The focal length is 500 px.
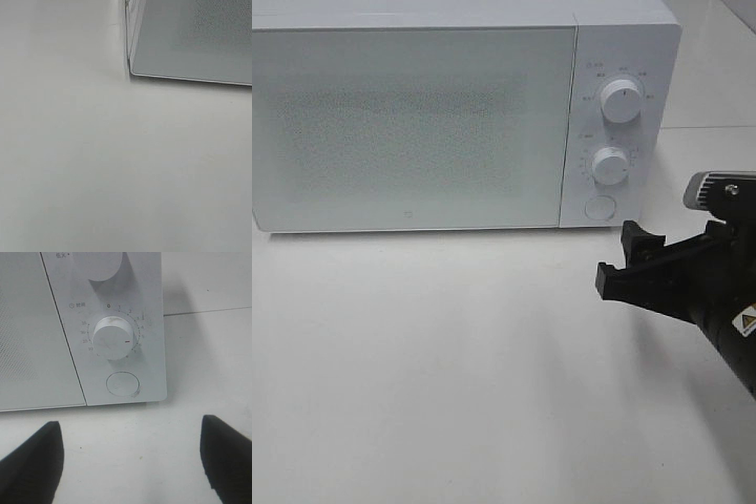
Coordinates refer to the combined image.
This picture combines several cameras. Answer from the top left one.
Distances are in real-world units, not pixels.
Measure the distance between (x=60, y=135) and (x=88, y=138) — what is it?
0.021 meters

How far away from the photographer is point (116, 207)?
32.0 cm

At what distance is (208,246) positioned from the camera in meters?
0.305

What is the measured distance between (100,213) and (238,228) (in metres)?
0.089

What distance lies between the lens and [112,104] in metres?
0.403

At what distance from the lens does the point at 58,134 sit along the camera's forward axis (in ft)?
1.200

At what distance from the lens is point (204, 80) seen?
0.429 meters

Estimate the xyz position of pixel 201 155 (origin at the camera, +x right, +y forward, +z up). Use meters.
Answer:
(0.056, 0.367, -0.022)

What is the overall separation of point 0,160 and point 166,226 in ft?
0.397

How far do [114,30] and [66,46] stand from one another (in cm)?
5.9

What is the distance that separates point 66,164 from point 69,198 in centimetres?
3.2

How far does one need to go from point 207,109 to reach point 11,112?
6.22 inches

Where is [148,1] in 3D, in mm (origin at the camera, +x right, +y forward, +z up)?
(17, 375, 92)

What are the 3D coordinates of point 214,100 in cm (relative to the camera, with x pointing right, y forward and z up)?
(7.4, 42.1, 2.1)

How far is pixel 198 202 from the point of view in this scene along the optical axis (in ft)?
1.090

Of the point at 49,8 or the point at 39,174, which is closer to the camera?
the point at 39,174

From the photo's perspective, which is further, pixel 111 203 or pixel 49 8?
pixel 49 8

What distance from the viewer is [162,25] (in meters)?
0.386

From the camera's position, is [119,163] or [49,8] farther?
[49,8]

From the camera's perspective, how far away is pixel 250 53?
40.9 cm

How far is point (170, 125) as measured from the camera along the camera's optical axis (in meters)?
0.391
